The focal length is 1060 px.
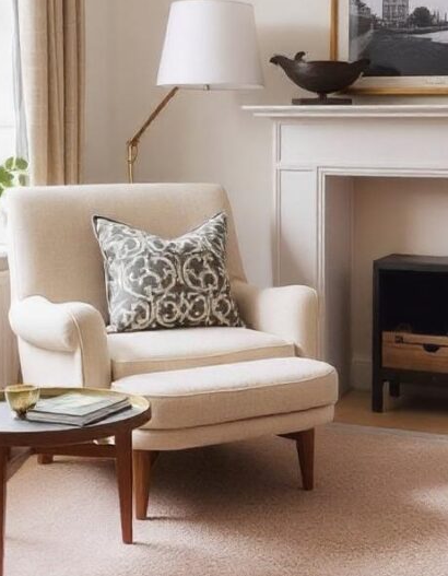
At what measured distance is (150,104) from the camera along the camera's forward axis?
4774mm

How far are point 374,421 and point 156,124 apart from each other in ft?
5.40

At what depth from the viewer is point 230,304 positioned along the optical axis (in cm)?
374

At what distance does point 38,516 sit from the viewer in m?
3.19

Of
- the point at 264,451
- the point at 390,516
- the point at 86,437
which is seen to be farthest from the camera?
the point at 264,451

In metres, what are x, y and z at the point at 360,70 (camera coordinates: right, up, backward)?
(0.54, 0.87, -4.18)

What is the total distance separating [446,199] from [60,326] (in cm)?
193

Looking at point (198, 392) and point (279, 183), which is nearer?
point (198, 392)

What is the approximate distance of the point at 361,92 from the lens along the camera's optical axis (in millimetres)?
4335

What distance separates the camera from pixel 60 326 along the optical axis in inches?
124

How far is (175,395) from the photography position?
3.03 metres

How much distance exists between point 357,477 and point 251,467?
356 millimetres

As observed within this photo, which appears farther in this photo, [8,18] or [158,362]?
[8,18]

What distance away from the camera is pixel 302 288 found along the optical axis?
363cm

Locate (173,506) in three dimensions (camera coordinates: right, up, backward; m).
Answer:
(-0.15, -0.65, -3.25)

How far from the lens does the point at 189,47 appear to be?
4088 millimetres

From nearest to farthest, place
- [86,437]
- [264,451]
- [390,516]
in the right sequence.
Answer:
[86,437] < [390,516] < [264,451]

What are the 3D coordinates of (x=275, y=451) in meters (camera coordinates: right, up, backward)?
(0.18, -0.57, -3.77)

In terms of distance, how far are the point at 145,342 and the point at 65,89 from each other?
4.40 feet

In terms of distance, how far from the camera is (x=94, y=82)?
471cm

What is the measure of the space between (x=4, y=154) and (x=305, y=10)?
1391 millimetres

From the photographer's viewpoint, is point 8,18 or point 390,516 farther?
point 8,18

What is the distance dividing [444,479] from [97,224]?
57.4 inches
